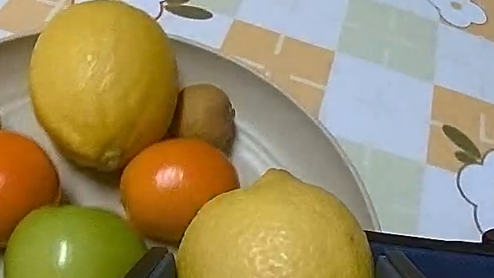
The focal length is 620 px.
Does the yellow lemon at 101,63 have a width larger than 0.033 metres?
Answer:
Yes
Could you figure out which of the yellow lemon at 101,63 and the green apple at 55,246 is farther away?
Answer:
The yellow lemon
